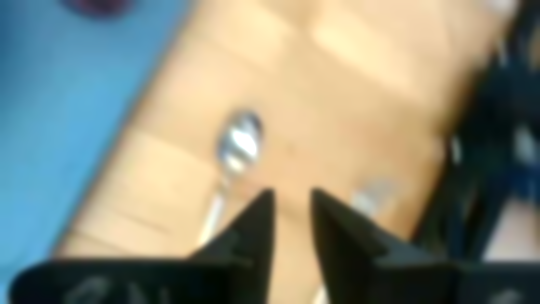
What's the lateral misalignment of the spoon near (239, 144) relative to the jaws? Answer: Left by 3.8 centimetres.
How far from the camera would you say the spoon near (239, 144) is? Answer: Approximately 24.4 centimetres.
